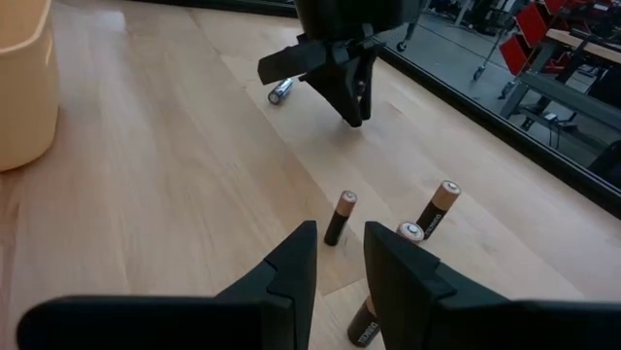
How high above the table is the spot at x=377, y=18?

10.5 centimeters.

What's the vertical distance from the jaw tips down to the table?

8.0 centimeters.

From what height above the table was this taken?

15.9 centimeters.

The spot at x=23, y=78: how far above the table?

6.1 centimeters.

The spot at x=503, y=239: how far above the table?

0.0 centimeters.

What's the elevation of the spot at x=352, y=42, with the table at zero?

8.2 centimeters.

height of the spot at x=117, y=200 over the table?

0.0 centimeters.

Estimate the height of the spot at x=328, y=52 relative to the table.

7.6 centimeters.

